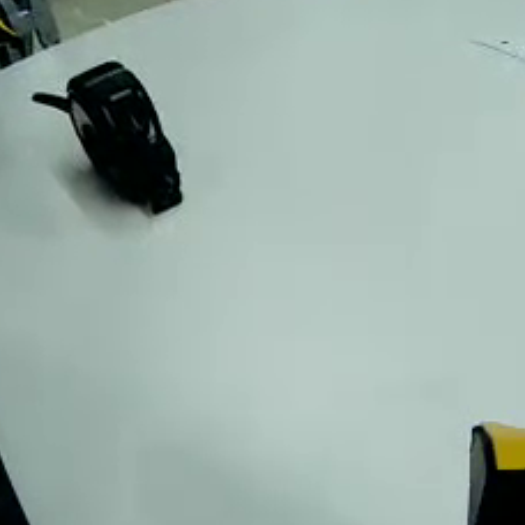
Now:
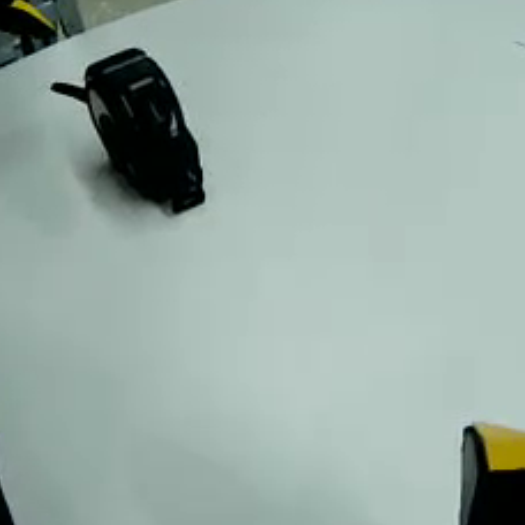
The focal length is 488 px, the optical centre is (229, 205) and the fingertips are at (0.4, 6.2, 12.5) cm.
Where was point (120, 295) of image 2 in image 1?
[109, 294]
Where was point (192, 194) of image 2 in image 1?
[170, 195]
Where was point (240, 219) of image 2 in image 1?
[221, 223]
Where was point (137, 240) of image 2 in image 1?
[121, 244]
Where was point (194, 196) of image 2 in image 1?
[172, 197]
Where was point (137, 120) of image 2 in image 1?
[118, 130]
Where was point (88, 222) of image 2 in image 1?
[74, 226]
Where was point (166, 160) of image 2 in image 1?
[146, 167]
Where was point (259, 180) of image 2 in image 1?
[238, 183]
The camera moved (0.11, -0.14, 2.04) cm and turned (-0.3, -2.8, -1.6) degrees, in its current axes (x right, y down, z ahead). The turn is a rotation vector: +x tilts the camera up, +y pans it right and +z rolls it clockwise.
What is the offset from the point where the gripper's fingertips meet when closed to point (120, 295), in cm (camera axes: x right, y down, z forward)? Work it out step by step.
Match in image 1: (109, 294)
Lens distortion: too large to triangulate
Depth: about 26.0 cm
Right of the camera: about -6.0 cm
Down from the camera: about 4.9 cm
From the fingertips = (right, down, depth) - fingertips = (-6.0, 4.9, 26.0) - (0.4, 6.2, 12.5) = (-6.4, -1.3, 13.5) cm
Would the fingertips close on that exact spot? no
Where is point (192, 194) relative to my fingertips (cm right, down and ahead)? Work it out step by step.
Match in image 1: (170, 195)
Lens distortion: small
Corrected for the turn = (170, 195) rotated by (0.3, 2.8, 1.6) degrees = (194, 191)
Disparity in y = 191 - 194 = -3 px, too small to triangulate
Depth: about 30.3 cm
Right of the camera = (x - centre x) * depth / focal length = (192 - 229) * 30.3 / 488 = -2.3 cm
Down from the camera = (y - centre y) * depth / focal length = (194 - 205) * 30.3 / 488 = -0.7 cm
From the fingertips = (right, down, depth) - fingertips = (-2.3, -0.7, 30.3) - (0.4, 6.2, 12.5) = (-2.7, -6.9, 17.8) cm
Would the fingertips close on that exact spot? no
